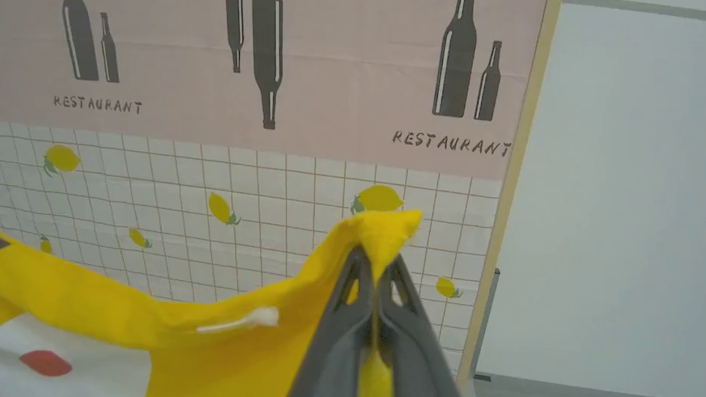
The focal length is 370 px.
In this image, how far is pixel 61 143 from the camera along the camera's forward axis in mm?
688

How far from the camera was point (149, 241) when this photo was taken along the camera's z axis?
2.379ft

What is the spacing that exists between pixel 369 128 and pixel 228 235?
12.74 inches

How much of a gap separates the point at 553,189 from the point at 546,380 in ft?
1.592

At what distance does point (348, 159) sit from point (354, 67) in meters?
0.135

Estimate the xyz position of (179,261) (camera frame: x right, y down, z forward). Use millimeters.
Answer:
(-335, 123, 729)

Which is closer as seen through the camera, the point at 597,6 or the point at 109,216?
the point at 597,6

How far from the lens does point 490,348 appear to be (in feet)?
2.839

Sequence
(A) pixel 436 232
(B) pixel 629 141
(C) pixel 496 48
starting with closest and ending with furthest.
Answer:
(C) pixel 496 48, (A) pixel 436 232, (B) pixel 629 141

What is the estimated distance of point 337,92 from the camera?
576mm

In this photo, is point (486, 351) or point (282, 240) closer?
point (282, 240)

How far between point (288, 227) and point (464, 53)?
39.1cm

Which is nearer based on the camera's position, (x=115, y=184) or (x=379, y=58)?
(x=379, y=58)

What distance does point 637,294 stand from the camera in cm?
75.6

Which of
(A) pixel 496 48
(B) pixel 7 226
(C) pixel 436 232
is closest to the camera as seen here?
(A) pixel 496 48

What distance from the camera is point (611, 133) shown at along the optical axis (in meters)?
0.675

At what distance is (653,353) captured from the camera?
789 mm

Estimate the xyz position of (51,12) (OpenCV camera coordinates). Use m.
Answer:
(-0.480, -0.296, 0.609)

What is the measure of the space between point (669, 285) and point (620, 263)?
0.376 feet

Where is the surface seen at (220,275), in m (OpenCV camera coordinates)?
(-0.253, 0.148, 0.721)

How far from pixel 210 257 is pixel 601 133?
0.760m

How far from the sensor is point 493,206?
58.2cm

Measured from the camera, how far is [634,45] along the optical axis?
0.628 meters
